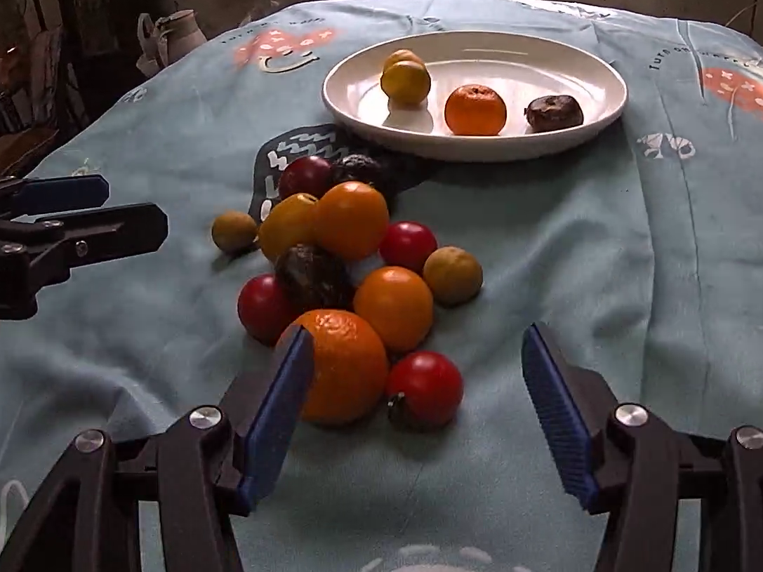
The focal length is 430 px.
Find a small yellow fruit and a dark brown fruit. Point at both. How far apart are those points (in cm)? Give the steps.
Small yellow fruit: at (452, 273), depth ≈ 19.8 cm
Dark brown fruit: at (553, 111), depth ≈ 29.2 cm
Offset in the image plane ≈ 13.0 cm
Depth offset = 29.2 − 19.8 = 9.4 cm
Straight-line distance = √(offset in the image plane² + depth offset²) = √(13.0² + 9.4²) = 16.0 cm
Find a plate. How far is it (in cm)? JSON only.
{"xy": [522, 67], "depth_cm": 40.2}
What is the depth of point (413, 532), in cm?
12.1
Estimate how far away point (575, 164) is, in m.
0.272
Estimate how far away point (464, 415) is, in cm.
15.8
